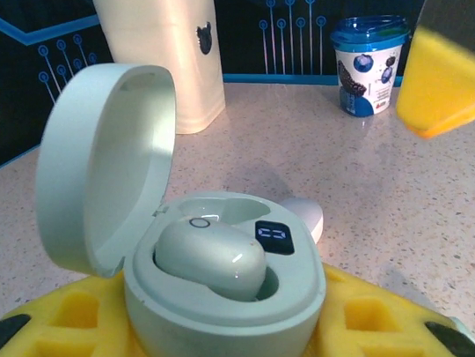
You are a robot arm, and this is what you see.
Prompt: If this photo were placed immediately to the right of another photo, would the charging case seen at (104, 164) be closer to the join than to this photo's outer edge?
Response: yes

Prompt: Would the horizontal pixel coordinate of the centre be smaller than that of the charging case seen at (104, 164)?
Response: no

